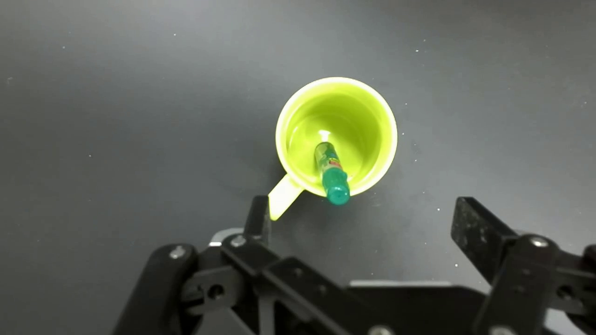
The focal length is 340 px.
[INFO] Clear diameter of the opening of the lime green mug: 8 cm
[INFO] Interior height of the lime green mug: 9 cm
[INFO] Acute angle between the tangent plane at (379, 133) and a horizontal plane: 88 degrees
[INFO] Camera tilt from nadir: 3 degrees
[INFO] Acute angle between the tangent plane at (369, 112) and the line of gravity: 2 degrees
